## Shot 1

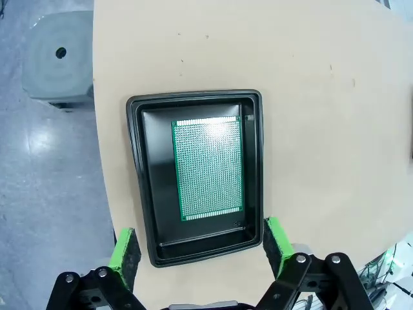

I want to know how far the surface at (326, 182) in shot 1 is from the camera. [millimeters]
328 millimeters
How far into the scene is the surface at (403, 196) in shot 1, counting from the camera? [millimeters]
423 millimeters
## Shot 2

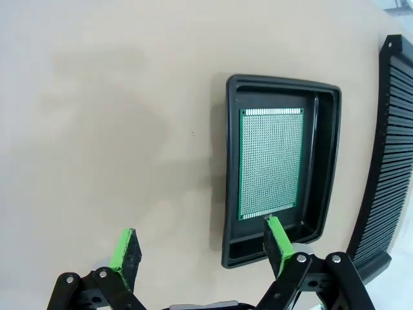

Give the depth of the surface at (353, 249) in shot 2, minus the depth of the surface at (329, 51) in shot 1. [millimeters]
52 millimeters
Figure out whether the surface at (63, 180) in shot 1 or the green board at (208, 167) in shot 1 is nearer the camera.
the green board at (208, 167) in shot 1
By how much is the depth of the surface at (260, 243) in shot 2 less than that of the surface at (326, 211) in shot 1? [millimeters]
93 millimeters
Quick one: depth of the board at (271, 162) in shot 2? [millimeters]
238 millimeters
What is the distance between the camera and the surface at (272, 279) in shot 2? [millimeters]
293 millimeters
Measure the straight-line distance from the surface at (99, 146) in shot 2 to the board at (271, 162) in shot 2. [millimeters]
168 millimeters
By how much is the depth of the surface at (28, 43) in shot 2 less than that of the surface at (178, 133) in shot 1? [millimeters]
116 millimeters
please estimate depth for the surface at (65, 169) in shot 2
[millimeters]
174 millimeters
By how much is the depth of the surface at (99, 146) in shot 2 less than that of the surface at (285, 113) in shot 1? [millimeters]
105 millimeters
